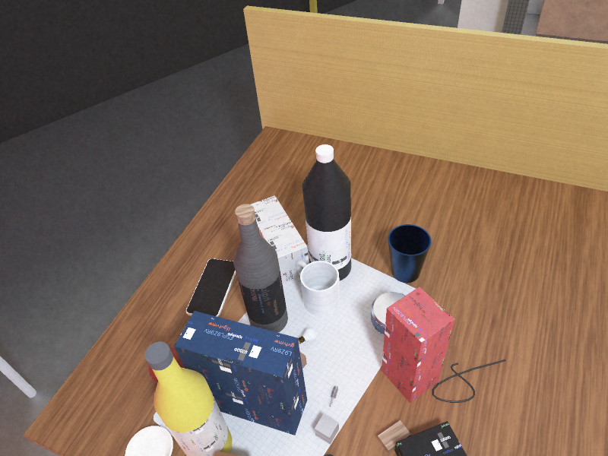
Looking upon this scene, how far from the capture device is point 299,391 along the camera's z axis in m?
0.784

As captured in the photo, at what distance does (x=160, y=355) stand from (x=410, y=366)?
38.5 centimetres

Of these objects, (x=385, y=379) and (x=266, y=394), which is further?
(x=385, y=379)

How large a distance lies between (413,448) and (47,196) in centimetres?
223.1

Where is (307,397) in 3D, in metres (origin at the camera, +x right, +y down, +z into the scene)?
(0.006, 0.296, 0.861)

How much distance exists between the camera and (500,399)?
835 millimetres

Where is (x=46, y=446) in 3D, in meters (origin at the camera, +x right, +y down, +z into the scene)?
(-0.436, 0.370, 0.837)

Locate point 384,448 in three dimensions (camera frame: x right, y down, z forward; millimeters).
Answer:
(129, 354, 793)

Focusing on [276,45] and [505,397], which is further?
[276,45]

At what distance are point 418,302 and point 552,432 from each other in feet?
1.033

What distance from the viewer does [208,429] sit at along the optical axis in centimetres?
71.0

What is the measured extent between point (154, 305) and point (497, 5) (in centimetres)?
177.6

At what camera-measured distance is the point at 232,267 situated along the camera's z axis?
1066mm

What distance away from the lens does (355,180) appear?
4.087 feet

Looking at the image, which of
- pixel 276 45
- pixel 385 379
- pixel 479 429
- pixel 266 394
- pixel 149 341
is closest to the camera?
pixel 266 394

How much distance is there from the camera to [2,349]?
1818mm

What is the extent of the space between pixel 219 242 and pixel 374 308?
0.399m

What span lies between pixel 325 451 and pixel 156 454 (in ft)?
0.911

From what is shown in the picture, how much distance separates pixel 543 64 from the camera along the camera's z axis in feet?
3.325

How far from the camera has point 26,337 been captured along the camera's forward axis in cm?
184.7

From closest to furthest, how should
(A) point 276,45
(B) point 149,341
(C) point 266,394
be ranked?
(C) point 266,394 < (B) point 149,341 < (A) point 276,45

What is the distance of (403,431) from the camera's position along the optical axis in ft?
2.606

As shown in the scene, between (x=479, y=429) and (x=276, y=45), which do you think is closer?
(x=479, y=429)
